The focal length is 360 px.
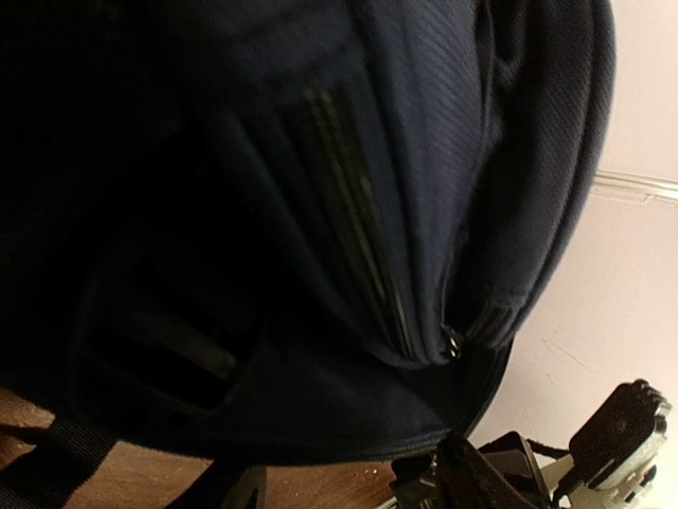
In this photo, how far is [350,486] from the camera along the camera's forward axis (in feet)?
0.978

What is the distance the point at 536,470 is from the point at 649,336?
687 mm

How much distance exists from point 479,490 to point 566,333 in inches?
30.08

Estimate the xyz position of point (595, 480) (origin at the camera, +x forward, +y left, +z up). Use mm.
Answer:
(119, -118, -102)

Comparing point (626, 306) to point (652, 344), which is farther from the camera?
point (626, 306)

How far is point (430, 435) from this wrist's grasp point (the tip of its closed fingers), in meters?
0.037

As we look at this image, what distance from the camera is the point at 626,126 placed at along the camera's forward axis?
526 mm

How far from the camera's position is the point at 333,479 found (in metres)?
0.270

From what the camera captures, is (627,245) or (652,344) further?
(627,245)

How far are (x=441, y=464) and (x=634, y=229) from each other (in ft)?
2.865

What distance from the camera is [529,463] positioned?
15.7 cm

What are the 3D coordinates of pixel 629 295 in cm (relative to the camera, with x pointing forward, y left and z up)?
(61.9, -62.5, -6.6)

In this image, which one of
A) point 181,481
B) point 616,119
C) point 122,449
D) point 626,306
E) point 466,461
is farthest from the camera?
point 626,306

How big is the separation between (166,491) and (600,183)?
38.35 inches

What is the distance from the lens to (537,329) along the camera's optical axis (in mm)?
709

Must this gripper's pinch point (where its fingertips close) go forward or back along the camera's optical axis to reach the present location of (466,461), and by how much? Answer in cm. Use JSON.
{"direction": "back", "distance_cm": 2.1}

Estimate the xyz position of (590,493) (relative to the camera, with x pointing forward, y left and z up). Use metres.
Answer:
(0.127, -0.124, -0.116)

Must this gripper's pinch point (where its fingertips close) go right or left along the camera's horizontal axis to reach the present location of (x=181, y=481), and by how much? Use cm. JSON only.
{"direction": "left", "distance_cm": 8.5}

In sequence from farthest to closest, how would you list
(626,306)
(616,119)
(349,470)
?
(626,306) > (616,119) > (349,470)

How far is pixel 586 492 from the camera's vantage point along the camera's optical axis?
130mm

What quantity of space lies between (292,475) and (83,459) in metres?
0.159

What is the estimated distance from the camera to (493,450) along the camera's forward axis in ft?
0.578

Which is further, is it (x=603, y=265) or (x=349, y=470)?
(x=603, y=265)

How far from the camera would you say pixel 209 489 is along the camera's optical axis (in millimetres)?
64

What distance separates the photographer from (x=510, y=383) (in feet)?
2.294

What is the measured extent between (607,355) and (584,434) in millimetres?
644

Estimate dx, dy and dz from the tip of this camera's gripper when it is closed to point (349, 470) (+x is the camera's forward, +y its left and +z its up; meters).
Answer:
(0.198, 0.000, -0.135)
